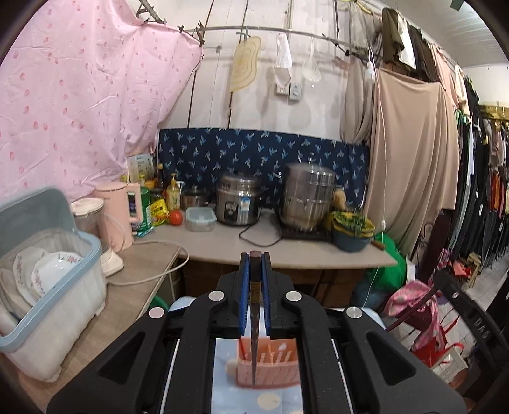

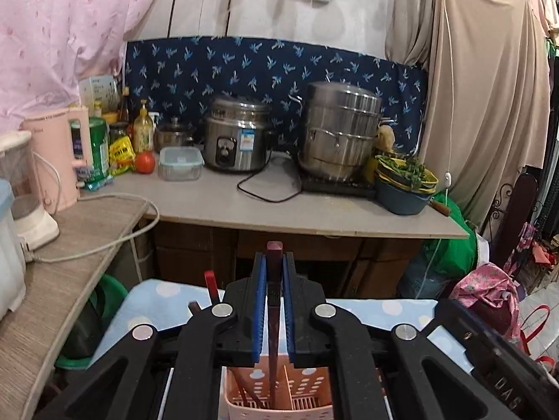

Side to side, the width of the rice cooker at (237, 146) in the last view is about 228 mm.
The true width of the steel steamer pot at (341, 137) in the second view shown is 266 mm.
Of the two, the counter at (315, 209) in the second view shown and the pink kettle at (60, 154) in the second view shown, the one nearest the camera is the pink kettle.
